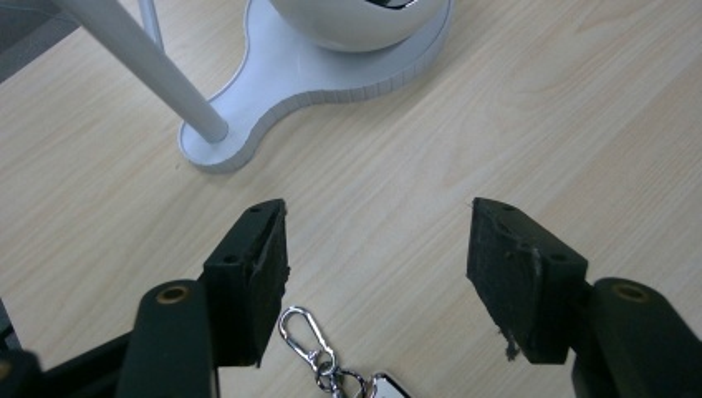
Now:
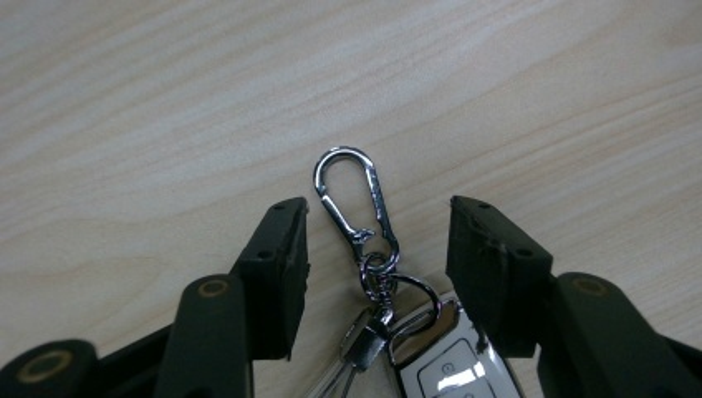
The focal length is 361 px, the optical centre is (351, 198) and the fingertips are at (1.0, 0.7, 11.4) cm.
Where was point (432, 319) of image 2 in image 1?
[364, 386]
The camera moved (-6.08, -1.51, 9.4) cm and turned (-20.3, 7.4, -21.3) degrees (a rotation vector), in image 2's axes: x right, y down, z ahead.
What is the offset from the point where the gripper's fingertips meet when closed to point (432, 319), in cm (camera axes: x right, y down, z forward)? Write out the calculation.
Same point in image 1: (364, 386)
Lens distortion: small
Corrected for the turn = (364, 386) rotated by (20.3, -7.4, 21.3) degrees = (278, 232)
Disparity in x = 278 - 432 = -154 px
Pixels from centre = 278 - 351 = -73 px
Depth = (focal length * move right - pixels from centre * move ahead) / disparity = (361 * (-6.08) - (-73) * 9.4) / (-154) = (-2194.88 - (-686.2)) / (-154) = -1508.68 / (-154) = 9.8 cm
Right of the camera = (x - centre x) * depth / focal length = (432 - 351) * 9.8 / 361 = 2.2 cm
Down from the camera = (y - centre y) * depth / focal length = (319 - 198) * 9.8 / 361 = 3.3 cm
Offset = (right, down, depth) - fingertips = (2.2, 3.3, 9.8) - (1.0, 0.7, 11.4) = (1.2, 2.6, -1.6) cm
Between the fingers? no
